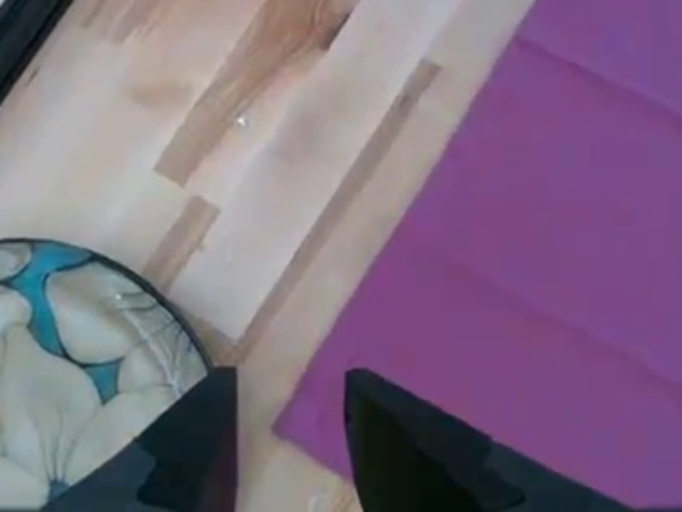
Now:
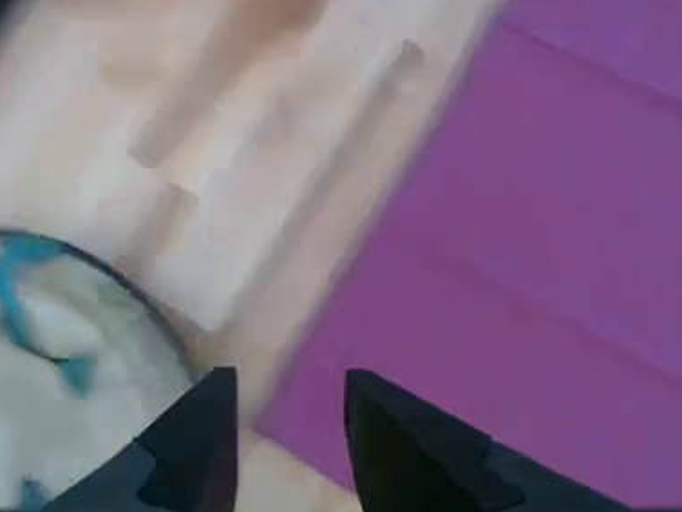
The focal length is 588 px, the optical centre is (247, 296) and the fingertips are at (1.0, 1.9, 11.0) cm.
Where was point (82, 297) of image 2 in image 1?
[109, 304]
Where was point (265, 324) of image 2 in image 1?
[284, 332]
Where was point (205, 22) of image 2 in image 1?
[227, 43]
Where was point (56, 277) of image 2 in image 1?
[85, 285]
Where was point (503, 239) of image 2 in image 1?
[516, 250]
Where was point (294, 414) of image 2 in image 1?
[310, 416]
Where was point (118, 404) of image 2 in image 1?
[145, 407]
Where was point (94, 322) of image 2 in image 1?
[121, 329]
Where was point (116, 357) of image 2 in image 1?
[142, 362]
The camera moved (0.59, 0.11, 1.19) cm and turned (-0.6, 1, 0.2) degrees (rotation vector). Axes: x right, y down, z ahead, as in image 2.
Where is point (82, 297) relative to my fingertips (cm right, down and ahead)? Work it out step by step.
In image 1: (109, 304)
Lens distortion: small, but the shift is too small to rely on once the turn is undone
Estimated depth: about 28.3 cm
Right of the camera = (x - centre x) * depth / focal length = (82 - 247) * 28.3 / 588 = -7.9 cm
Down from the camera = (y - centre y) * depth / focal length = (297 - 296) * 28.3 / 588 = 0.0 cm
From the fingertips = (right, down, depth) - fingertips = (-7.9, 0.0, 28.3) - (1.0, 1.9, 11.0) = (-8.9, -1.9, 17.3) cm
Between the fingers? no
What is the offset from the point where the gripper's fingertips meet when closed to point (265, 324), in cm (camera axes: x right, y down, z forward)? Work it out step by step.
In image 1: (284, 332)
Lens distortion: small, but the shift is too small to rely on once the turn is undone
Estimated depth: about 28.9 cm
Right of the camera = (x - centre x) * depth / focal length = (265 - 247) * 28.9 / 588 = 0.9 cm
Down from the camera = (y - centre y) * depth / focal length = (324 - 296) * 28.9 / 588 = 1.4 cm
From the fingertips = (right, down, depth) - fingertips = (0.9, 1.4, 28.9) - (1.0, 1.9, 11.0) = (-0.1, -0.5, 17.9) cm
Between the fingers? no
